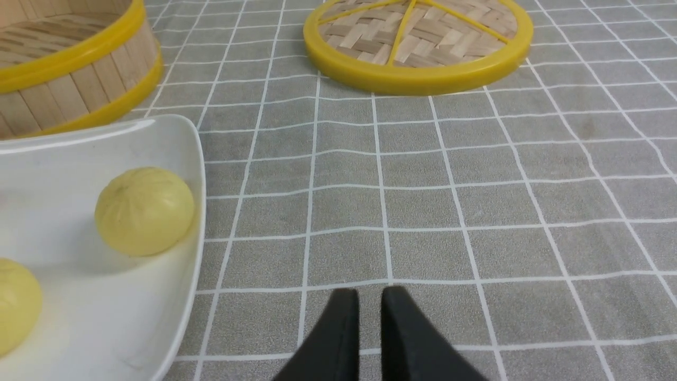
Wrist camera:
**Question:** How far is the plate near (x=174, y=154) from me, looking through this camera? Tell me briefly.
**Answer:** Roughly 0.349 m.

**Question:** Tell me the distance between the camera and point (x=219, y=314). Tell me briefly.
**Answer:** Roughly 0.260 m from the viewpoint.

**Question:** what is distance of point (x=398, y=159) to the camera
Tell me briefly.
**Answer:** Maybe 0.354 m.

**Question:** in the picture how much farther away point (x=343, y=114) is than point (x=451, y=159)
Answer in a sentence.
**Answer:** That's about 0.053 m.

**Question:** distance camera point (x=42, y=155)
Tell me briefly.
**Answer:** About 0.357 m from the camera.

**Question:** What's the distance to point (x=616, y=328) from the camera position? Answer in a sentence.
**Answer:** The depth is 0.239 m.

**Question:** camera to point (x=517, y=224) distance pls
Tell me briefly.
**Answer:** Looks like 0.296 m.

